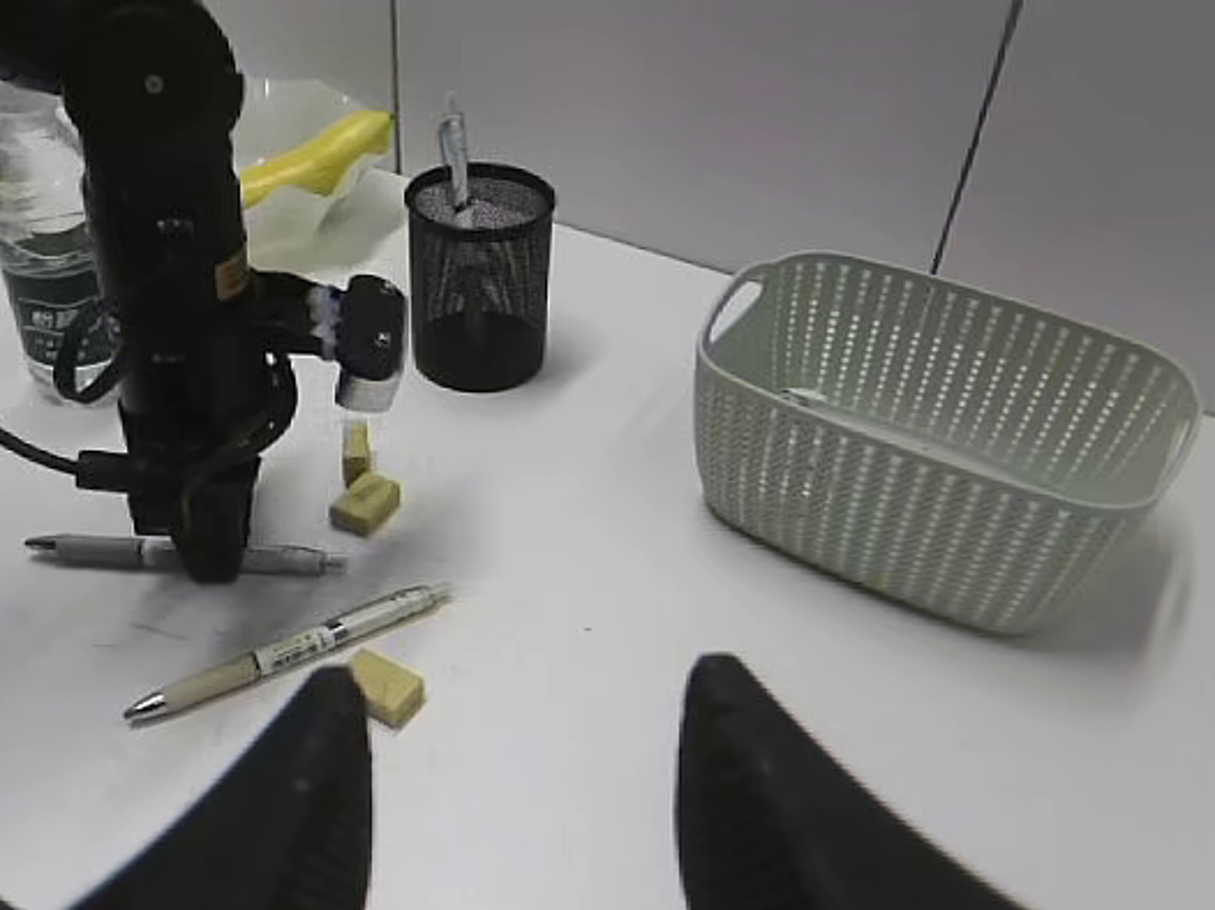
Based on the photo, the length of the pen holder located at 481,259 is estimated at 12.6 centimeters.
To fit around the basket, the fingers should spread 18.8 centimeters.
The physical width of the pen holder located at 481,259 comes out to 7.4 centimeters.
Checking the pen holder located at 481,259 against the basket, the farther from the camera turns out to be the pen holder.
